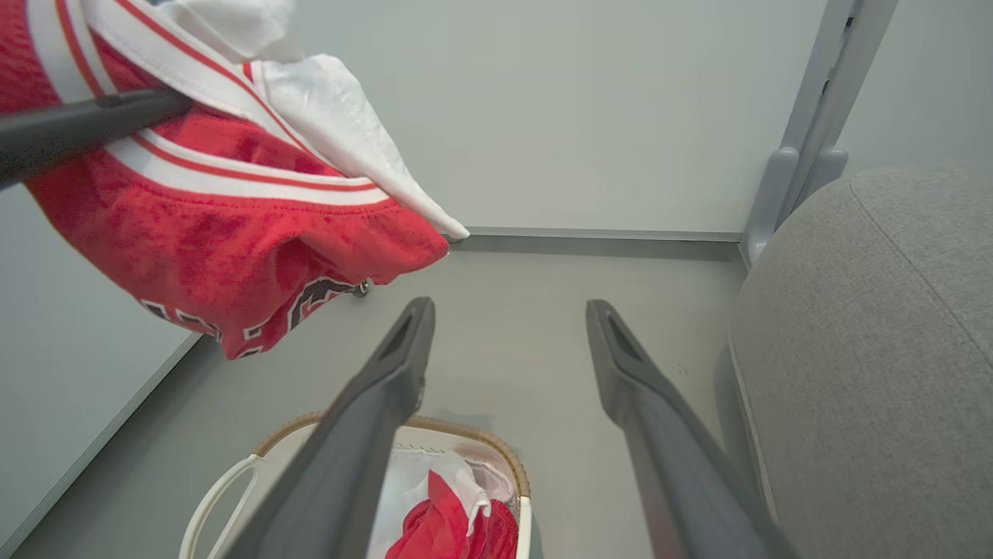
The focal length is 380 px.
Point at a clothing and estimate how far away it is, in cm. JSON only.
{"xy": [219, 216], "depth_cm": 15.3}
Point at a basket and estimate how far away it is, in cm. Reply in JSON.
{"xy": [436, 435], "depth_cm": 40.1}
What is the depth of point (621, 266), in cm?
74.9
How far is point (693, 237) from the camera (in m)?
0.687
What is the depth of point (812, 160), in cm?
55.6
